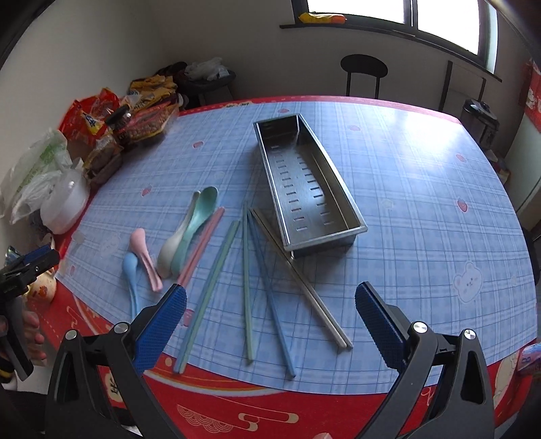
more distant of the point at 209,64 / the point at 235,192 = point at 209,64
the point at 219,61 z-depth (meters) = 0.844
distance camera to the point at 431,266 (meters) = 0.210
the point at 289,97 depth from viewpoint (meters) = 0.515
